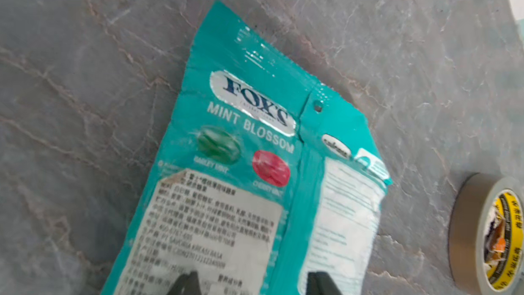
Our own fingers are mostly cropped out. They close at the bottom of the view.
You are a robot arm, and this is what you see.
<question>Question for the scene: gripper goes 0.2 meters ahead in its facing direction — is the tape roll seen at (487,224) still beyond it? Return a boolean.</question>
<answer>false</answer>
<question>The tape roll seen at (487,224) sits on which side of the fingers, left or right?</question>
<answer>right</answer>
